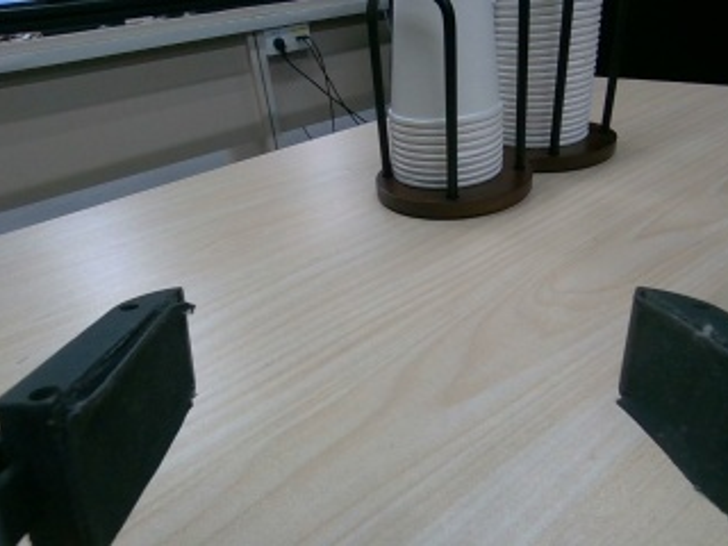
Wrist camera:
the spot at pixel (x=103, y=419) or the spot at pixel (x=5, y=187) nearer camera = spot at pixel (x=103, y=419)
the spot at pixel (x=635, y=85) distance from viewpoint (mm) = 549
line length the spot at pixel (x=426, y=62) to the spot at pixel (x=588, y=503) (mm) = 238
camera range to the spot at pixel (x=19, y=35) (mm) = 1194
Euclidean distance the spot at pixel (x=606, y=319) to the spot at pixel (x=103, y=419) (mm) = 199
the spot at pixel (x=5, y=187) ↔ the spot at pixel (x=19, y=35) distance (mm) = 377
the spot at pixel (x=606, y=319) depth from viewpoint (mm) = 209
